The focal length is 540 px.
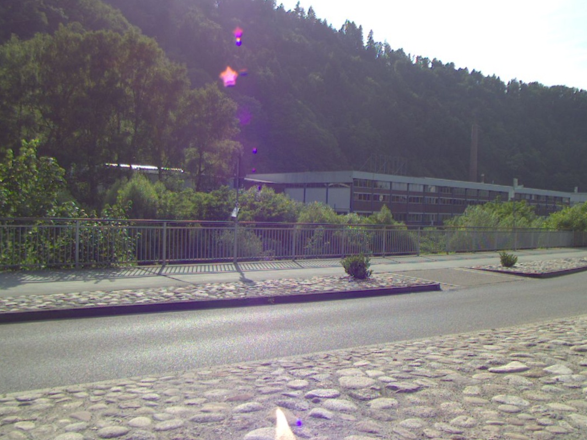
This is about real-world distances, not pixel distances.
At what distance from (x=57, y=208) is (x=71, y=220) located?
113 cm

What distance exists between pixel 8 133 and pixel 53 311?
71197 millimetres

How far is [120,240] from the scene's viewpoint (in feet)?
46.1

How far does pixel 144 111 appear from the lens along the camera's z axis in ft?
254

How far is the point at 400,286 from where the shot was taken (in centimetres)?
1258

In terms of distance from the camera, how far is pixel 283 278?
39.0 ft

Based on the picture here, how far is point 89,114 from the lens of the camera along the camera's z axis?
223ft

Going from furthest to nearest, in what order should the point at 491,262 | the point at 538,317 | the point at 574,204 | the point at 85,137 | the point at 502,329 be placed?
1. the point at 85,137
2. the point at 574,204
3. the point at 491,262
4. the point at 538,317
5. the point at 502,329

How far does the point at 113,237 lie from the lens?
13.9 m

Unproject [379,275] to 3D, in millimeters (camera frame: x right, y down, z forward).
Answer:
(2067, 1290, 13289)

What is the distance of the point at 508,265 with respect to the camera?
18.0 metres

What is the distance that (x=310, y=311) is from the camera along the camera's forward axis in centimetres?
890

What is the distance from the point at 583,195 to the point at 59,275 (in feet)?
126

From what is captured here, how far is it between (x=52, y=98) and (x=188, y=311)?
68282mm

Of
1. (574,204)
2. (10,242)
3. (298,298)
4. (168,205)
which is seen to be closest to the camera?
(298,298)

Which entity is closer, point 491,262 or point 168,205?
point 491,262

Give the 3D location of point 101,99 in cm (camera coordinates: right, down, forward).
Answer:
(-2610, -1570, 7214)

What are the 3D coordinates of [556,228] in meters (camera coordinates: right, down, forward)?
(16.49, 0.54, 35.18)

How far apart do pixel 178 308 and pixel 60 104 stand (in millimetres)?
68220

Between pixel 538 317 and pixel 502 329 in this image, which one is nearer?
pixel 502 329

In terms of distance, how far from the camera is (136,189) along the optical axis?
47.3m

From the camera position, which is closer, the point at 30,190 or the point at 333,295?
the point at 333,295

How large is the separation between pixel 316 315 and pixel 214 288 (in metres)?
2.44
